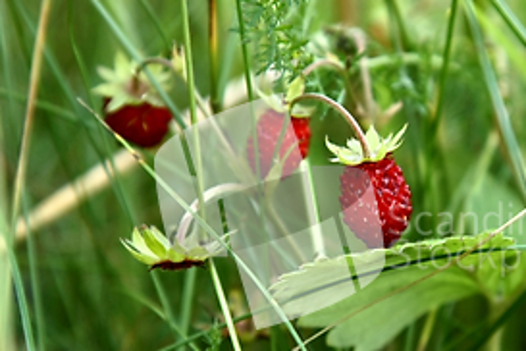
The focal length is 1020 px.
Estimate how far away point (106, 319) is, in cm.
20.8
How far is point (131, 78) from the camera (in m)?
0.169
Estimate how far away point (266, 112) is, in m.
0.156
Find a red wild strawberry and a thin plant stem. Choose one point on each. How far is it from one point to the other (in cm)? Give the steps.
Red wild strawberry: at (376, 182), depth ≈ 14.2 cm
Thin plant stem: at (341, 112), depth ≈ 14.1 cm
Gap across the image ≈ 1.1 cm
Depth gap = 14.2 - 14.1 = 0.1 cm
Total distance = √(gap across the image² + depth gap²) = √(1.1² + 0.1²) = 1.1 cm
